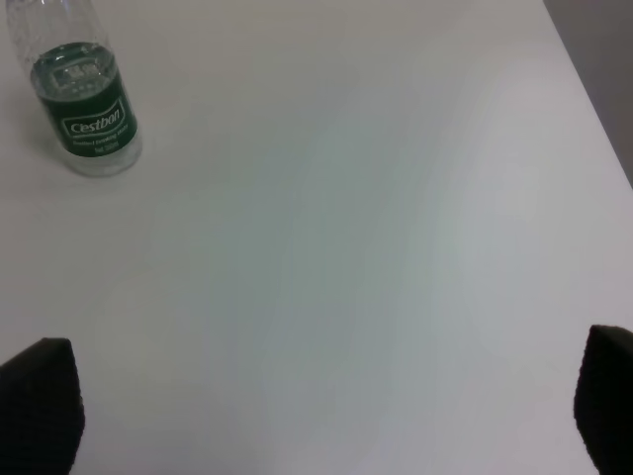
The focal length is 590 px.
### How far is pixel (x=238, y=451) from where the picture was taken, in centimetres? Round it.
It's roughly 31 cm from the lens.

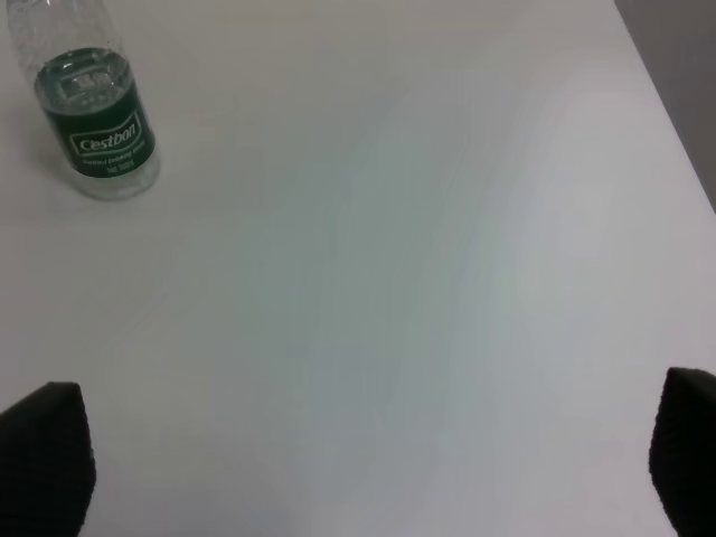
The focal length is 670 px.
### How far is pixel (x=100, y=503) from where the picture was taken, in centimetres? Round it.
It's roughly 31 cm from the lens.

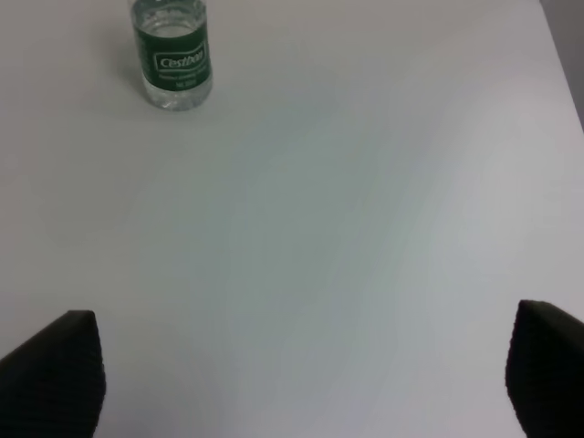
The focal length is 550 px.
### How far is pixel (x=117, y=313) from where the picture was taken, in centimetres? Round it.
It's roughly 34 cm from the lens.

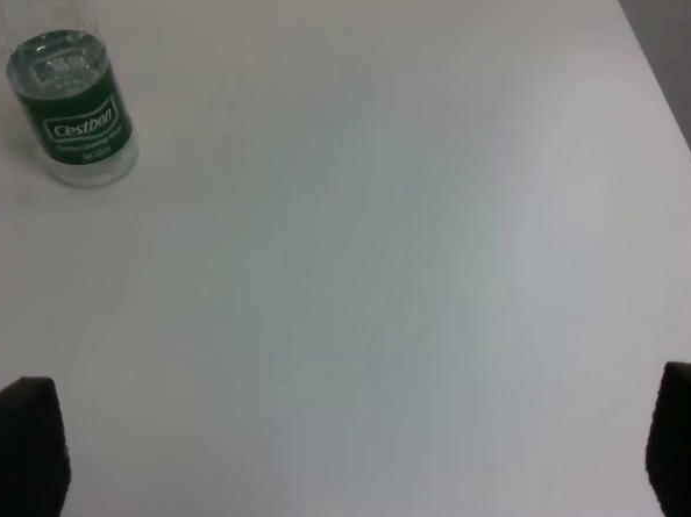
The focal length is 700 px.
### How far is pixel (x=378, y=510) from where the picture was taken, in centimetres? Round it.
It's roughly 31 cm from the lens.

